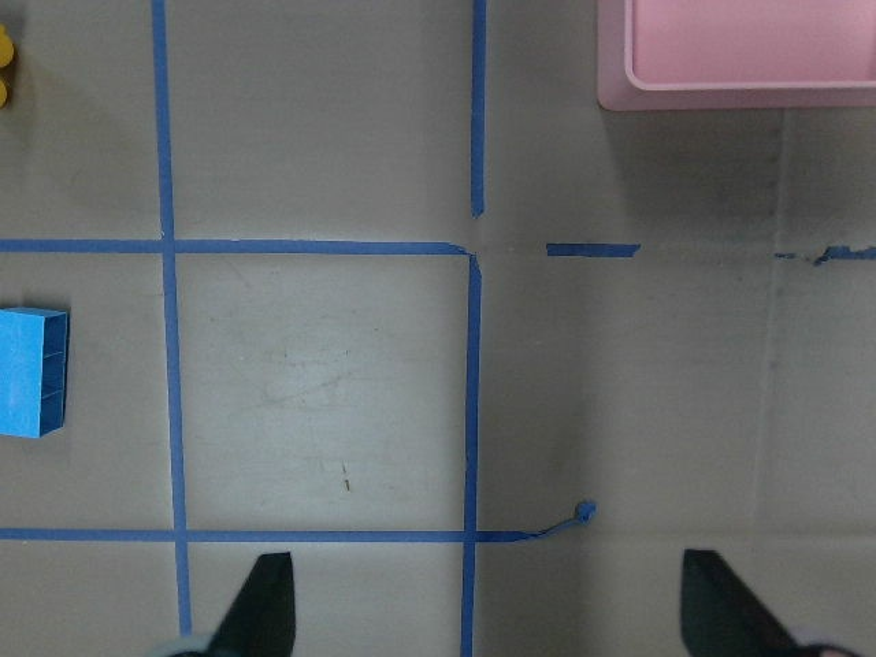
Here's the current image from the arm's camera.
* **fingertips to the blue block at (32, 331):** 450 mm
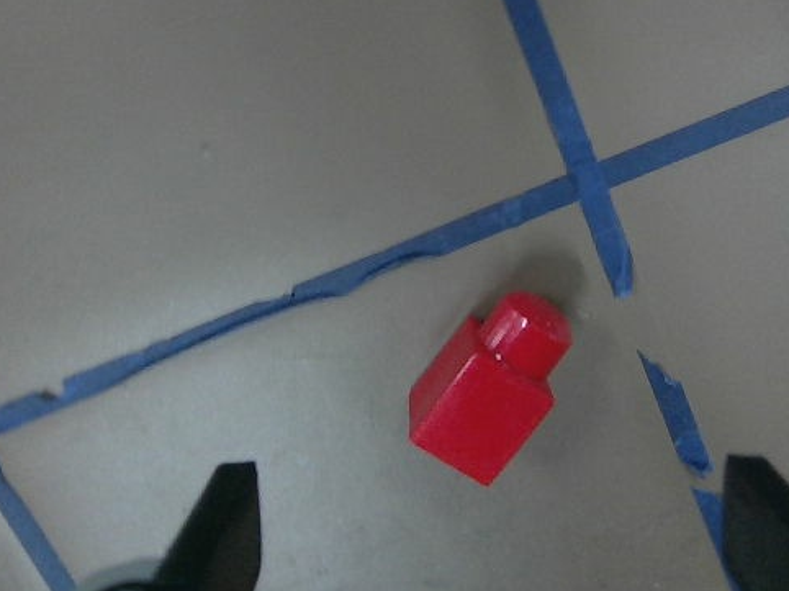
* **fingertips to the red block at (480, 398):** 75 mm
